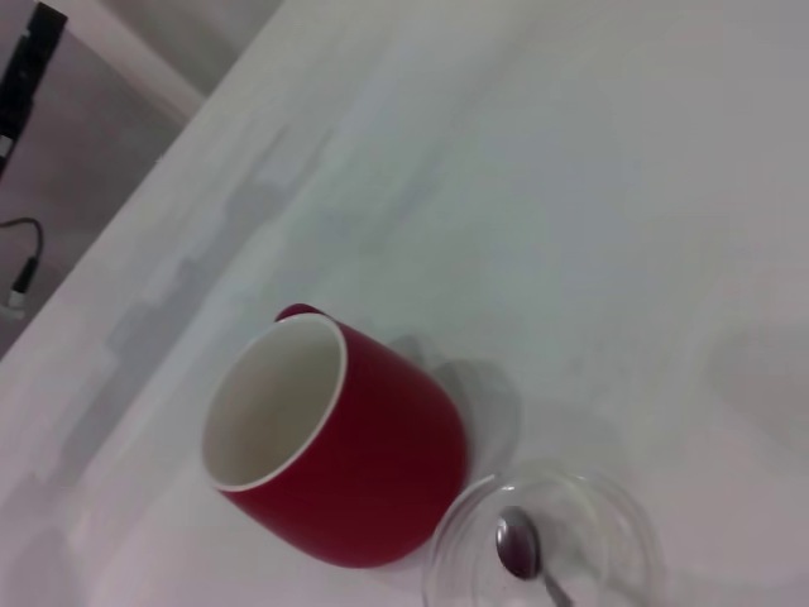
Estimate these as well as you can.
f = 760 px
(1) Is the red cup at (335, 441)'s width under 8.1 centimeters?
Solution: no
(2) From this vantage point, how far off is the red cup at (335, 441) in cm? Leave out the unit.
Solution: 26.6
